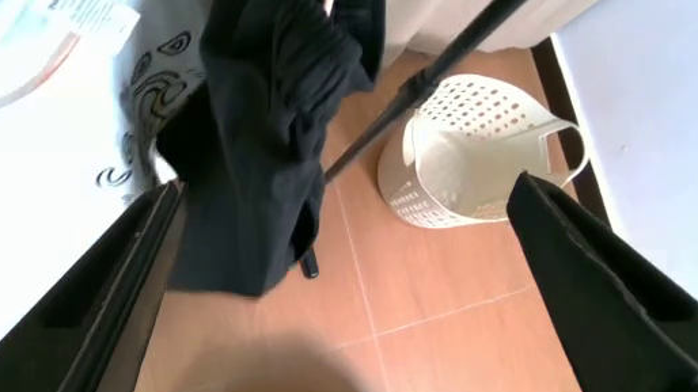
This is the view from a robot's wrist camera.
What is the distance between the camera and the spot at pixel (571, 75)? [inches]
Looks like 61.4 inches.
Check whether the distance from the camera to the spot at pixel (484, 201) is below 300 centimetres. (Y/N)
Y
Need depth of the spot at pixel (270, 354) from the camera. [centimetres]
117.6 centimetres, roughly.
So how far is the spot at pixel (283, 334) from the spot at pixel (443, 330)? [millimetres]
approx 481 millimetres
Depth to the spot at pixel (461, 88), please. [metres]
About 1.252 metres.
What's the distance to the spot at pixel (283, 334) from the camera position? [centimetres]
120.0 centimetres, roughly.
